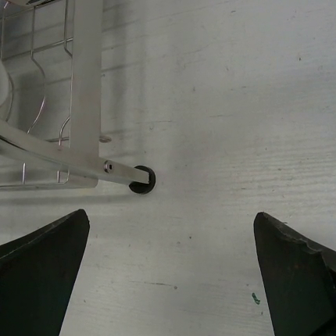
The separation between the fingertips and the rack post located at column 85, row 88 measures 12 cm.
